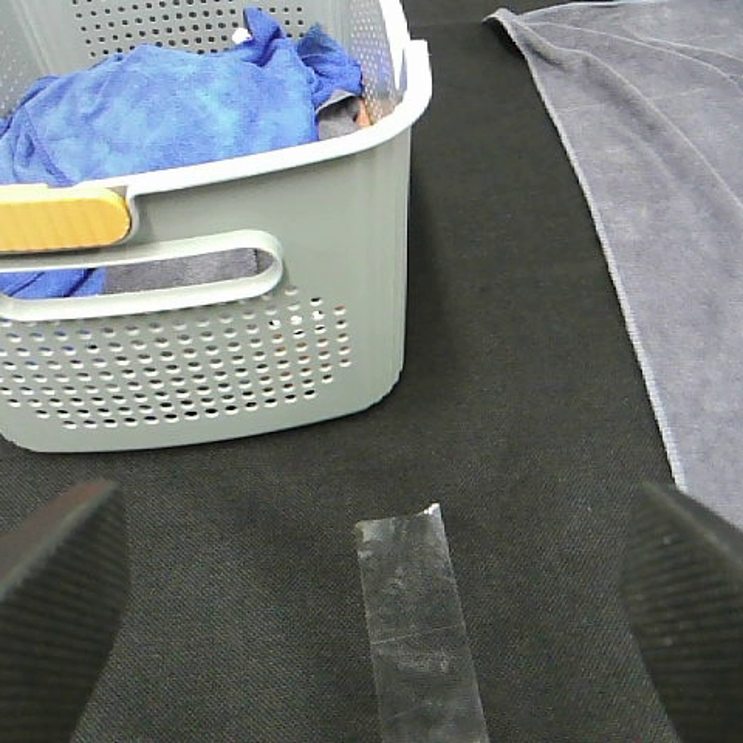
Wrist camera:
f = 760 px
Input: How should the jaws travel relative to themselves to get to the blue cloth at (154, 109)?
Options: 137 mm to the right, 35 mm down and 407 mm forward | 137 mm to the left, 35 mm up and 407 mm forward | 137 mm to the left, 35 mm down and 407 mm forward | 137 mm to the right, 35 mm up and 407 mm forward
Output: 137 mm to the left, 35 mm up and 407 mm forward
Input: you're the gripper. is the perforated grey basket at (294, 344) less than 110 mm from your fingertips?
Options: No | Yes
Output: No
